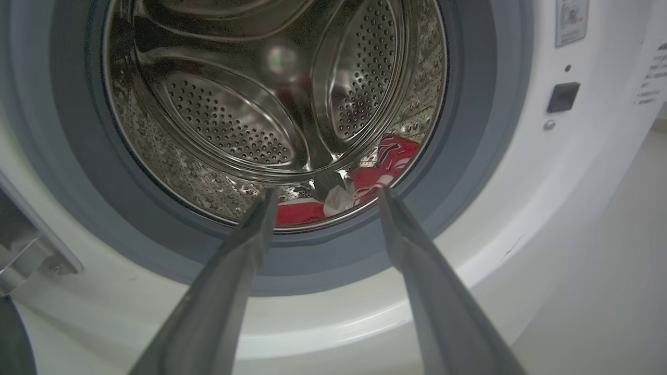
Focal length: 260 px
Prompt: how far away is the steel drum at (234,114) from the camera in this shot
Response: The estimated depth of the steel drum at (234,114) from the camera is 54.9 cm.

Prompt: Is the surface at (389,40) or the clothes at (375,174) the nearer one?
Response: Out of the surface at (389,40) and the clothes at (375,174), closest to the camera is the clothes at (375,174).

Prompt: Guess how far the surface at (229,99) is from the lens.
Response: Judging by eye, the surface at (229,99) is 52.8 cm from the camera.

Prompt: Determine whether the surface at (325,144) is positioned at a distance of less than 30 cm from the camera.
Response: No.

